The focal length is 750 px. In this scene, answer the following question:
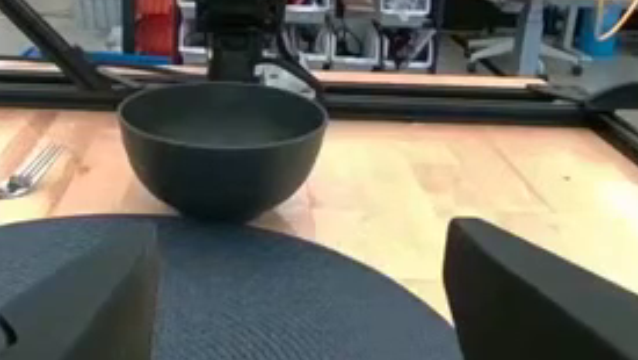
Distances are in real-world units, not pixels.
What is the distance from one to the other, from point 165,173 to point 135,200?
83 mm

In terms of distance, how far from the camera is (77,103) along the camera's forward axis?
0.738 meters

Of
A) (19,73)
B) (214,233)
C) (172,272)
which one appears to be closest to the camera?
(172,272)

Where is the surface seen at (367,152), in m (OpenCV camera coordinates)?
(0.041, -0.026, 0.694)

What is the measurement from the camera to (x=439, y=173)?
65.9 centimetres

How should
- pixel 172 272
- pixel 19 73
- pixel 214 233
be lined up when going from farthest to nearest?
pixel 19 73
pixel 214 233
pixel 172 272

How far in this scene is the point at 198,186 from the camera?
489 mm

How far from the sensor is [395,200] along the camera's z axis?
0.600 metres

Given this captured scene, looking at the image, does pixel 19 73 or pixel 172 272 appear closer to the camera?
pixel 172 272

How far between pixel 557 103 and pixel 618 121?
0.062 metres

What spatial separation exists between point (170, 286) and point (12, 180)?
206 mm

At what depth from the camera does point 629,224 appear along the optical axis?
0.594 metres

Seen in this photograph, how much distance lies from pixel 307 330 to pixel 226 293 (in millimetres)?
57

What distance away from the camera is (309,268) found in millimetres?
481

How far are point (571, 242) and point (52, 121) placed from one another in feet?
1.535

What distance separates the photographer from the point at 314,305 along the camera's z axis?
44.2 cm

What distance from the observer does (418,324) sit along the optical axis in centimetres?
43.5

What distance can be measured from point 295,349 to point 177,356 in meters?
0.062

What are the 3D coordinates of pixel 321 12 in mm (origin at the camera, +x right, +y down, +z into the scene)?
(1, -547, 2441)

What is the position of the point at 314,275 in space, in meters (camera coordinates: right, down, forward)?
(-0.005, 0.058, 0.472)

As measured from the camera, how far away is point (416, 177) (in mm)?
644
